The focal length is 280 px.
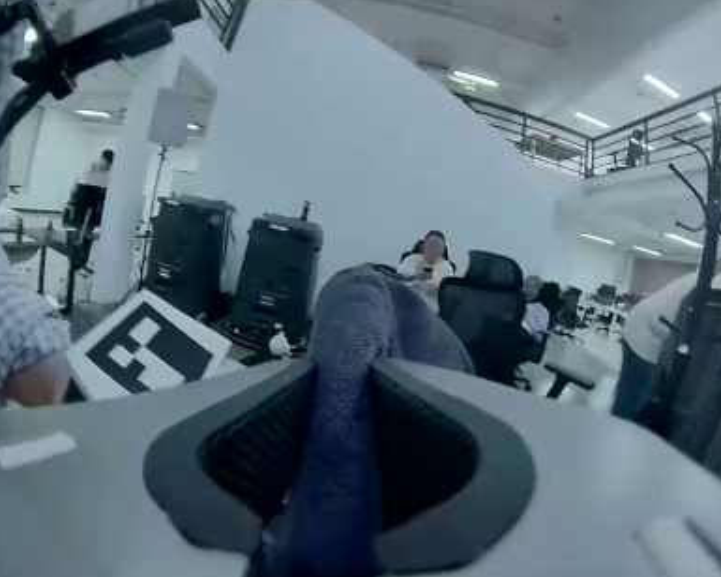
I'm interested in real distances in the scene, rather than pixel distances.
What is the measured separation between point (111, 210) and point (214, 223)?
2.750ft

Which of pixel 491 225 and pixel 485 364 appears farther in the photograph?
pixel 491 225

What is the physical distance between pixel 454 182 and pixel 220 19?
299.5 cm

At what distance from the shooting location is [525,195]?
8.351 feet

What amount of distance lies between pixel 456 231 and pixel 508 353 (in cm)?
156.0

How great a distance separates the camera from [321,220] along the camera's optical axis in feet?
7.986

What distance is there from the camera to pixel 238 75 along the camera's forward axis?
2.106 meters

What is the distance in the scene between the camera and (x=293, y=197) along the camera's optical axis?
7.787ft

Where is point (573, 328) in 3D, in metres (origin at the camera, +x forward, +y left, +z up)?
(4.568, -3.831, -0.890)

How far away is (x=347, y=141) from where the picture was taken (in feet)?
7.589

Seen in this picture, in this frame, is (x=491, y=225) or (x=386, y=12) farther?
(x=386, y=12)

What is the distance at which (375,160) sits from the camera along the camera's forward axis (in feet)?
7.777

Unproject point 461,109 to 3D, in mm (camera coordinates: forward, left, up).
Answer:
(2337, -1028, 1716)

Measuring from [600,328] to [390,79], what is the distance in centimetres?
586.0

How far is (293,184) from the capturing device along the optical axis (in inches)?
92.53

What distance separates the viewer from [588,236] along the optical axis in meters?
4.661

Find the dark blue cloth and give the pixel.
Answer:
(324,501)

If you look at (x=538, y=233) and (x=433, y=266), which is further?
(x=538, y=233)
